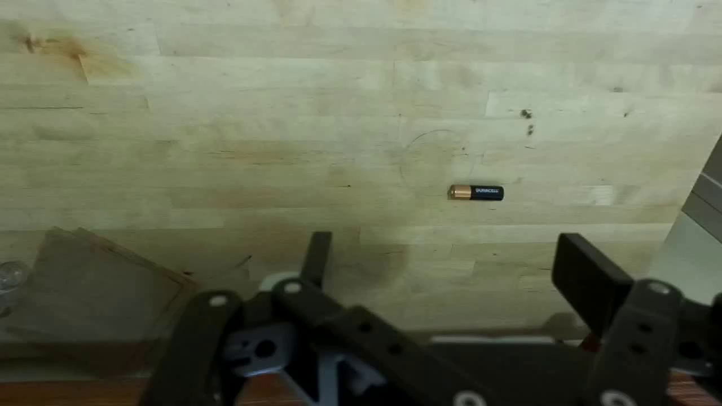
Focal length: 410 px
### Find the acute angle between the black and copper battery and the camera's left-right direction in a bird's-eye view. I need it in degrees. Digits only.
3

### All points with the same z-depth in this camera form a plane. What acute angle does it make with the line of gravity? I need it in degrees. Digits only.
57

